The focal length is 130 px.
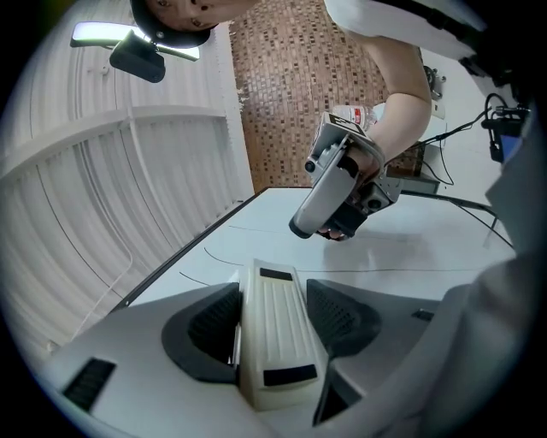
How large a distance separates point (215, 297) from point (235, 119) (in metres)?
2.22

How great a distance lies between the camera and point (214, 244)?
0.26 m

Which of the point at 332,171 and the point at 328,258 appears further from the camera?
the point at 328,258

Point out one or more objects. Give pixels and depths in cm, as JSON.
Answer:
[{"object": "eraser", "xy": [275, 329], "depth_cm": 7.0}]

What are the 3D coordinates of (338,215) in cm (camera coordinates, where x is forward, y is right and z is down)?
(15.3, 8.1, -0.1)

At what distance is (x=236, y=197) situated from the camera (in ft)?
8.37

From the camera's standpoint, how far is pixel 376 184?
134mm

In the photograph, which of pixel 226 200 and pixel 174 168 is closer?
pixel 174 168

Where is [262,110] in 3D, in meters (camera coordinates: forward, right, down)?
(1.487, -0.148, -1.453)

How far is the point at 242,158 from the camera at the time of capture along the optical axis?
1975mm

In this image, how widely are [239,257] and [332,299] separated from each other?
0.607ft

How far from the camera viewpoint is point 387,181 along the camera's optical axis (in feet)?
0.43

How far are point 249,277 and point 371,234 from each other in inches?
7.94

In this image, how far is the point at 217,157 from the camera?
6.417 feet

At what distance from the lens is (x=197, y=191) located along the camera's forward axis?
1713 millimetres

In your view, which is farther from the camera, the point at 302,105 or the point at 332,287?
the point at 302,105

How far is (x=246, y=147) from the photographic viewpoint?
6.108ft

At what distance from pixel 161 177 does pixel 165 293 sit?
1.61m
